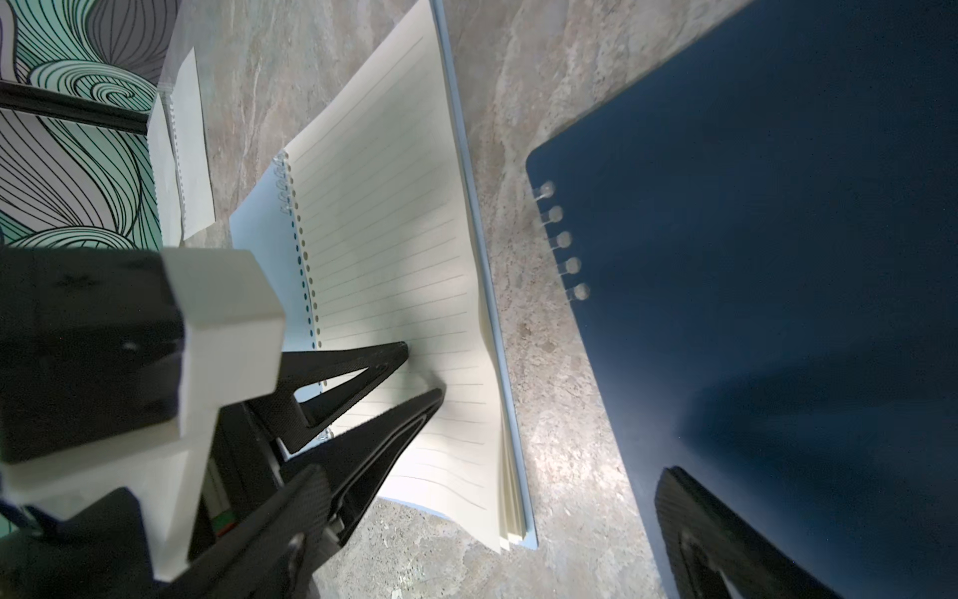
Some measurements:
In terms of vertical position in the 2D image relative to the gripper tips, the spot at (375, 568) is further down.
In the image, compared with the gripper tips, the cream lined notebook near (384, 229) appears higher.
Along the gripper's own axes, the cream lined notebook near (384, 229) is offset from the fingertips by 6 centimetres left, 3 centimetres up and 14 centimetres forward.
